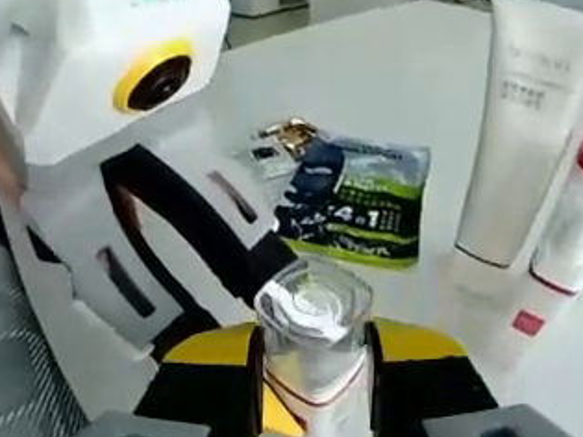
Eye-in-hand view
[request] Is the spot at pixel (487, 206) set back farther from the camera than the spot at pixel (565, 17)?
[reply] yes
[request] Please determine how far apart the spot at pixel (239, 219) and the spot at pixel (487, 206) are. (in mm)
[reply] 137
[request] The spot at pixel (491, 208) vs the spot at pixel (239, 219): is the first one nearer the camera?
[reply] no
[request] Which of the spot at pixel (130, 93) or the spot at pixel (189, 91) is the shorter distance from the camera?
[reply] spot at pixel (130, 93)
